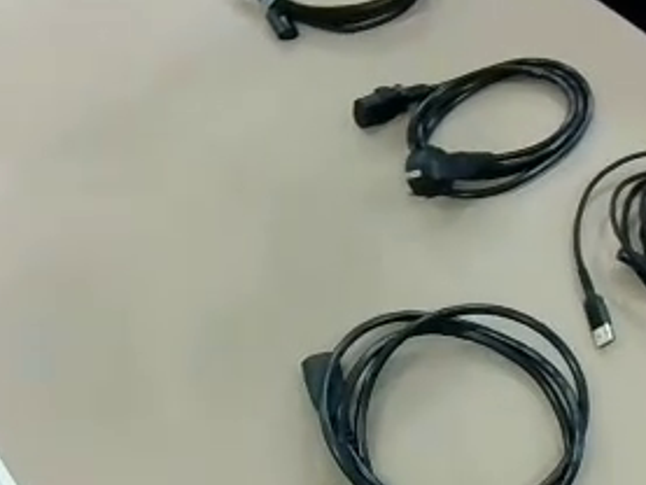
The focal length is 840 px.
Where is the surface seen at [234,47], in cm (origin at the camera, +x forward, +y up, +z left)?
(68.2, 16.0, 7.5)

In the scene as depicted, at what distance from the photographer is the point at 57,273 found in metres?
0.57

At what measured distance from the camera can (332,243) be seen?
0.57 m

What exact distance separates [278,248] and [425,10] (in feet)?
0.88

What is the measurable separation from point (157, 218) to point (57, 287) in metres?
0.09

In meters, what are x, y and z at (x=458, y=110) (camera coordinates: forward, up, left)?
(0.630, 0.101, -0.101)

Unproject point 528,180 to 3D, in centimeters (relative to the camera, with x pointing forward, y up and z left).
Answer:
(58.8, 4.5, -14.5)

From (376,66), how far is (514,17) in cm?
13.3

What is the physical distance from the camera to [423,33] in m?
0.68

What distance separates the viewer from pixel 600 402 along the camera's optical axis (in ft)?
1.61

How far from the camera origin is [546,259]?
0.55 metres

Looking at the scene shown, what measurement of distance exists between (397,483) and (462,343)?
0.10 meters

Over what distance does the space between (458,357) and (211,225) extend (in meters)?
0.19

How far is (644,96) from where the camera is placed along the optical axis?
2.074 feet

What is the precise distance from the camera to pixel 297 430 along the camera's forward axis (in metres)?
0.49

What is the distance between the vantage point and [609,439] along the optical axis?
1.558ft

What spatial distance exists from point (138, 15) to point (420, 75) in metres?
0.26

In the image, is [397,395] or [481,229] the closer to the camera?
[397,395]

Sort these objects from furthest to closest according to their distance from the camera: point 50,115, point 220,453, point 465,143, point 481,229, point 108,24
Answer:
point 108,24, point 50,115, point 465,143, point 481,229, point 220,453

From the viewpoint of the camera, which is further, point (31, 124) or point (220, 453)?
point (31, 124)

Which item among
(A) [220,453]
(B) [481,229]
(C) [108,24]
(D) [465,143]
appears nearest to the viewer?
(A) [220,453]

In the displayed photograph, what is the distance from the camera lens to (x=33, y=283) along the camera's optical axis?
1.845 feet

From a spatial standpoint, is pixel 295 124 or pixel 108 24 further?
pixel 108 24
